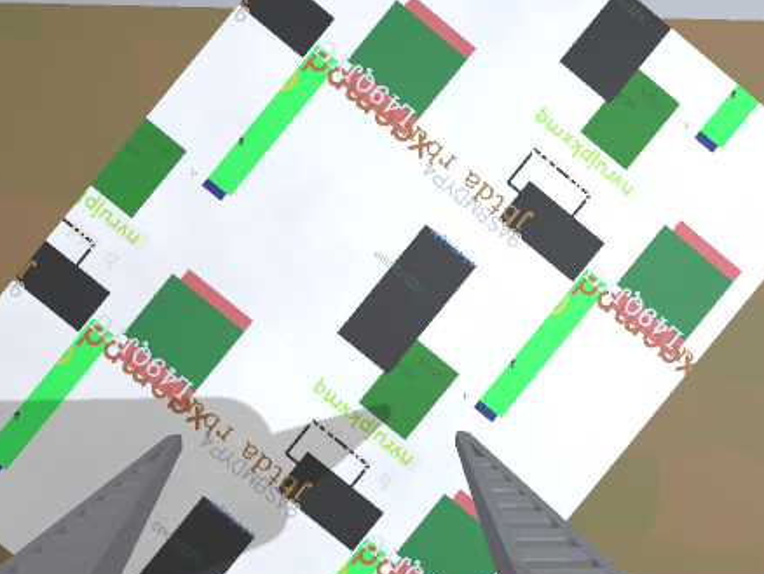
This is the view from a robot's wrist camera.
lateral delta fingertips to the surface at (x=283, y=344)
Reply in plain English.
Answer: Approximately 1.4 centimeters to the left.
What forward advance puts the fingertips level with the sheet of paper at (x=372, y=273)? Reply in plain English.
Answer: 3.8 centimeters in the pointing direction.
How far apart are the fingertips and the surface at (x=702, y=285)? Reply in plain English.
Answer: Something like 14.8 centimeters.
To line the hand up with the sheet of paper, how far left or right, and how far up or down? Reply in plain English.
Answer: Needs 1.8 centimeters to the right and 4.1 centimeters up to point at the sheet of paper.
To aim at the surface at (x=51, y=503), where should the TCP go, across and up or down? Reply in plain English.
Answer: The offset is 9.8 centimeters to the left and 3.8 centimeters down.
